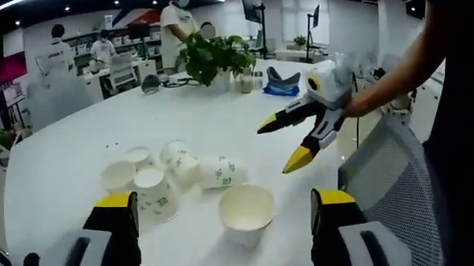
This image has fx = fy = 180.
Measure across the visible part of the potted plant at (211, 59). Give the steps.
Physical size ≈ 30.3 cm
Opposite edges: (193, 78), (236, 35)
Apparent size = sqrt((236 - 193)^2 + (78 - 35)^2) = 61 px
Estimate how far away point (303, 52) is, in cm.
327.3
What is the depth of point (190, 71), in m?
0.87
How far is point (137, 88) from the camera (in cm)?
112.6
